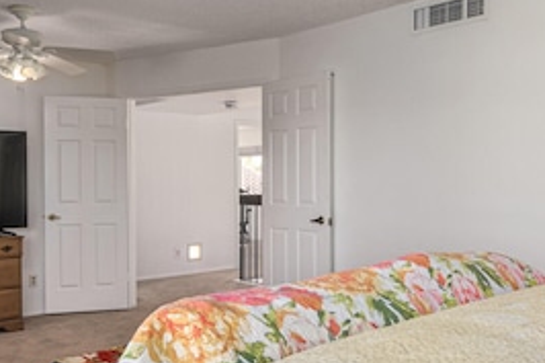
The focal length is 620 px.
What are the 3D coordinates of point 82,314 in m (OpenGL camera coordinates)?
(-1.68, -1.18, -5.42)

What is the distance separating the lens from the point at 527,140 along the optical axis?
3471 millimetres

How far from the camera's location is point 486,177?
12.0 ft

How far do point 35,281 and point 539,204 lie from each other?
161 inches

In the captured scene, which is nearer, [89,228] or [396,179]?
[396,179]

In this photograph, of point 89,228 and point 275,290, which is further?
point 89,228

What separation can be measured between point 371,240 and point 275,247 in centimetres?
92

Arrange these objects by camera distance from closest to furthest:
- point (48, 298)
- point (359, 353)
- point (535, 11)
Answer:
point (359, 353) → point (535, 11) → point (48, 298)

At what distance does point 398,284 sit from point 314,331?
413mm

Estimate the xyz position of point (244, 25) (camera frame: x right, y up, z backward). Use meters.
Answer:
(-0.21, 1.11, -4.46)

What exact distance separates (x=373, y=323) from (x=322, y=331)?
0.18 meters

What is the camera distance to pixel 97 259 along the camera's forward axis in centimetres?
559

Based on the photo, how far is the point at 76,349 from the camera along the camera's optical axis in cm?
430

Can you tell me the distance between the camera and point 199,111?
788cm

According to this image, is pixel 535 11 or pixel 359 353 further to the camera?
pixel 535 11

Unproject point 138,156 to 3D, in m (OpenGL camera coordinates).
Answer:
(-1.66, 0.30, -7.58)

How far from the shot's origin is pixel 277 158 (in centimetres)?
487

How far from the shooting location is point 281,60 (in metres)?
4.87

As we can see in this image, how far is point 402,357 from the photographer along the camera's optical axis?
3.85ft

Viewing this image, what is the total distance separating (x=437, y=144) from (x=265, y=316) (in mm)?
2716

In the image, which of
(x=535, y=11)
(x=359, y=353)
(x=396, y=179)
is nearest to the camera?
(x=359, y=353)

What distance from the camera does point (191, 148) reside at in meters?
8.17

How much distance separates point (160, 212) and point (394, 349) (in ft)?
22.1
